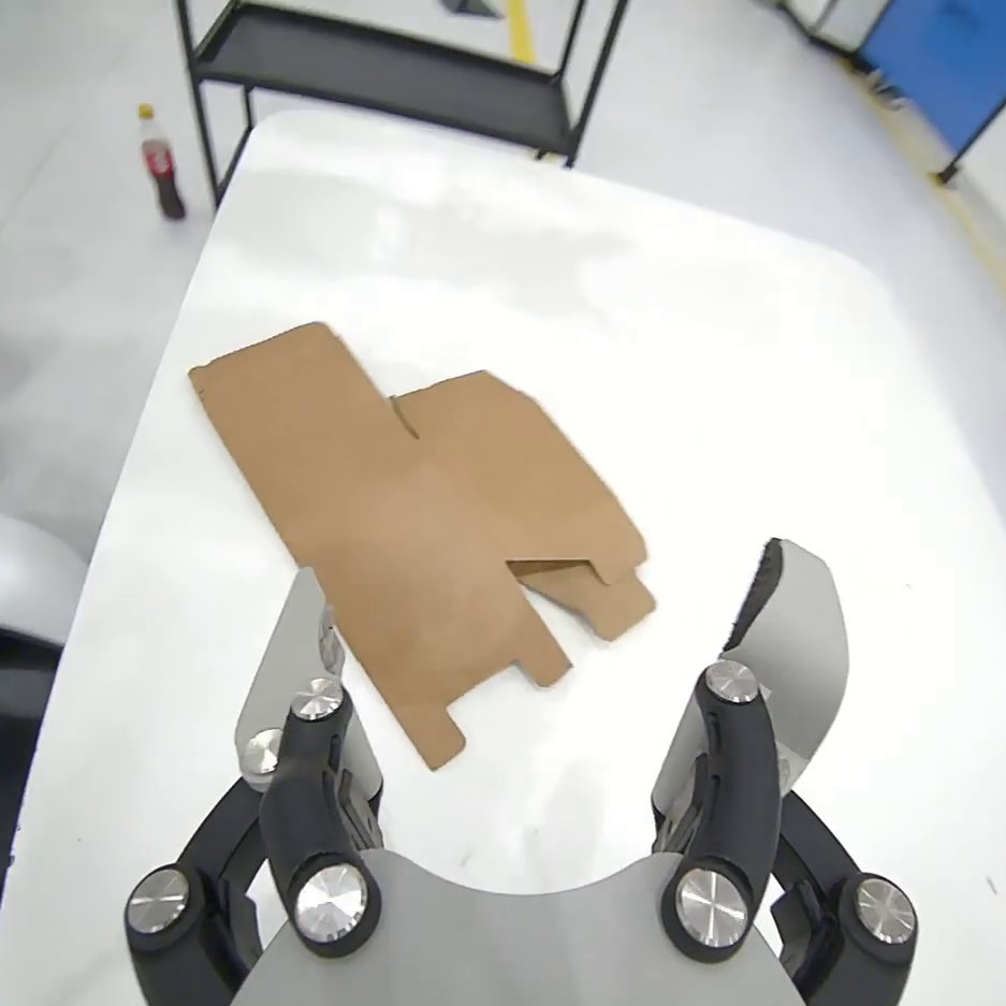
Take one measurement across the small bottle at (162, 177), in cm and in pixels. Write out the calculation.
Real span ≈ 23.8 cm
Edges: (145, 104), (173, 219)
Apparent span = sqrt((173 - 145)^2 + (219 - 104)^2) = 118 px
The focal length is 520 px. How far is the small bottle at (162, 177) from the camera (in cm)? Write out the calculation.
Depth = focal length * real span / apparent span = 520 * 23.8 / 118 = 104.9 cm
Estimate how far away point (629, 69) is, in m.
2.096
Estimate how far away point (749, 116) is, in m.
2.198
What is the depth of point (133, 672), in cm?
20.7
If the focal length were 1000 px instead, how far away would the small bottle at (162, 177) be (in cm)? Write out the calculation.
Depth = focal length * real span / apparent span = 1000 * 23.8 / 118 = 201.7 cm
